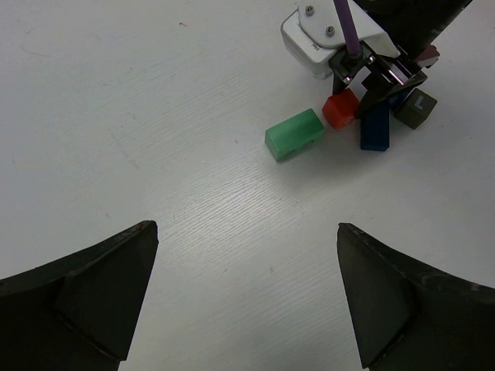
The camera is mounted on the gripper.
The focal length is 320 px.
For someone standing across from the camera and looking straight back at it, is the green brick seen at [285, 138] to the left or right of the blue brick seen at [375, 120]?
right
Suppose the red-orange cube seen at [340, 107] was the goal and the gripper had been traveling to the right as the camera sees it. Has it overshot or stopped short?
stopped short
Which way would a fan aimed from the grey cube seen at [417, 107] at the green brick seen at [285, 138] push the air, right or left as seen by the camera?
left
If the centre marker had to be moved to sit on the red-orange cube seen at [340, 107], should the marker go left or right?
right
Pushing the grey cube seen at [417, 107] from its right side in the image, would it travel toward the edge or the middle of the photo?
the middle
